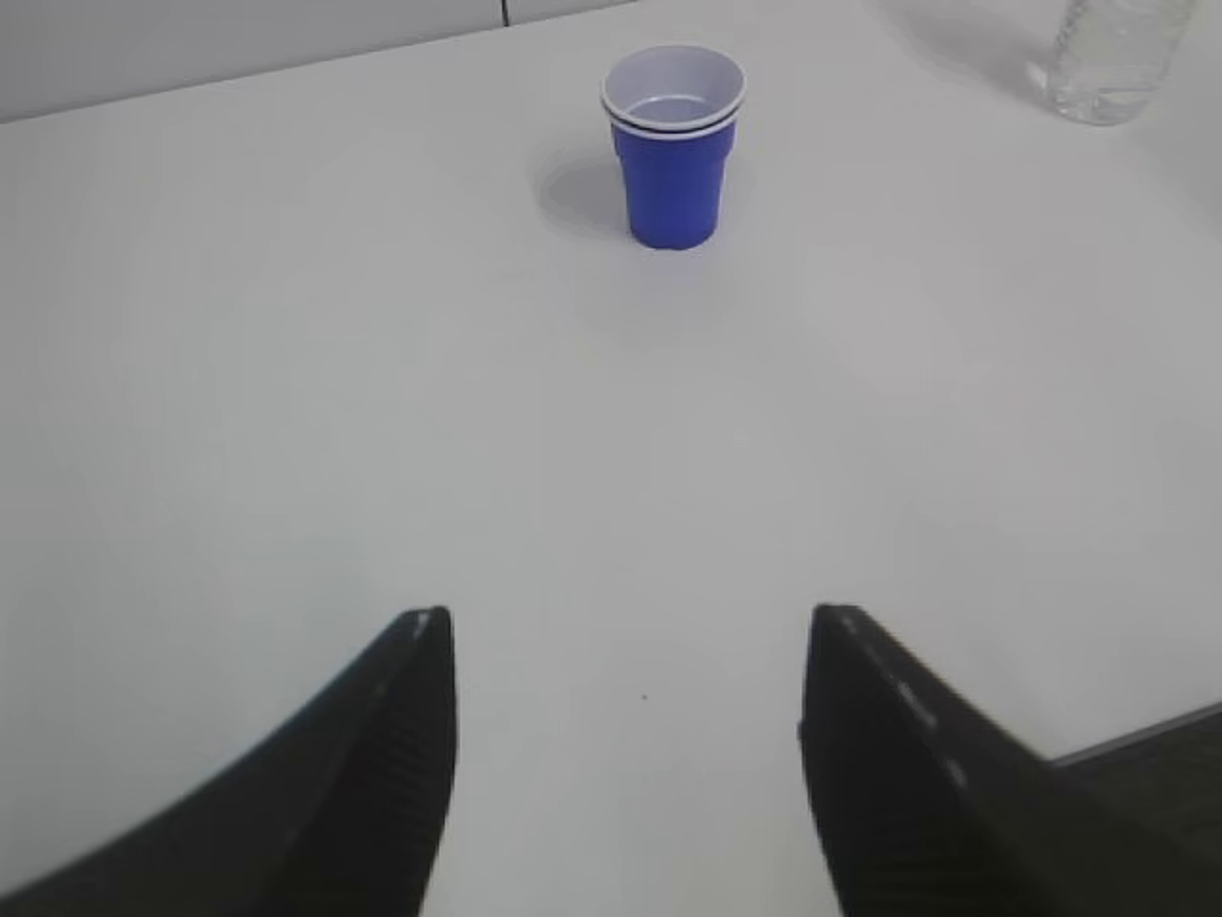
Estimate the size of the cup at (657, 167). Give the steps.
Real span ≈ 10.5 cm
Edges: (641, 244), (683, 44)
Span in pixels = √((683 − 641)² + (244 − 44)²) = 204 px
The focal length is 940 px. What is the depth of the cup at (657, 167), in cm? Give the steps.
Depth = focal length × real span ÷ span in pixels = 940 × 10.5 ÷ 204 = 48.4 cm
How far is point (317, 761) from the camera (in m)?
0.082
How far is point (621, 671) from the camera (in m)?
0.367
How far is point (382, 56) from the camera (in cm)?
65.6
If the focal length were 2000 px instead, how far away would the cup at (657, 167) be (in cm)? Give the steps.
Depth = focal length × real span ÷ span in pixels = 2000 × 10.5 ÷ 204 = 102.9 cm
